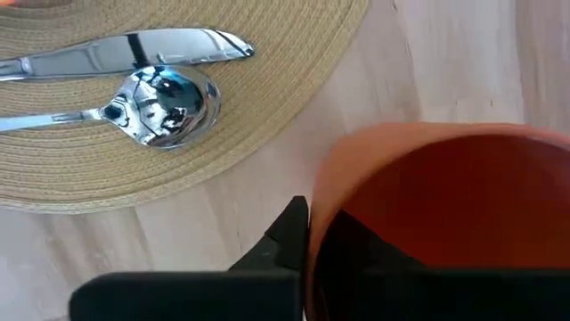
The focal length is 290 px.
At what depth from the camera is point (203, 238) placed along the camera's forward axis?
172 mm

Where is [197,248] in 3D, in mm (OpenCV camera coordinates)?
(-52, 52, 173)

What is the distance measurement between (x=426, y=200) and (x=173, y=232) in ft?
0.463

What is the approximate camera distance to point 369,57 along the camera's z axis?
153mm

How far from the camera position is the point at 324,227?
7.9cm

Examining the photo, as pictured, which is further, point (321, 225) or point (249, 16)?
point (249, 16)

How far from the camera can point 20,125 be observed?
15.4 cm

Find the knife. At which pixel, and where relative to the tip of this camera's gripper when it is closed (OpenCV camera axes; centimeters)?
[169,49], offset (-6.9, -7.6, 3.8)

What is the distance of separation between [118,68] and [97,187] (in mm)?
68

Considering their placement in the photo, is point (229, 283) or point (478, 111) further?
point (478, 111)

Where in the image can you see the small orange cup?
(440, 214)

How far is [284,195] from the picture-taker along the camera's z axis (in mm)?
168

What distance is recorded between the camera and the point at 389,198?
15.0 cm

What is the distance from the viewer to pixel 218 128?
6.23 inches

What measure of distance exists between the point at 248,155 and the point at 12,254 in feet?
0.508

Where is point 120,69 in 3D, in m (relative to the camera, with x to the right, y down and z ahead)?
(-0.084, -0.048, 0.148)

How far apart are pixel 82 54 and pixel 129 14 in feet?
0.105

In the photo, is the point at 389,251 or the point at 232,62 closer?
the point at 389,251

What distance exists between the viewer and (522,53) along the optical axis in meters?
0.155
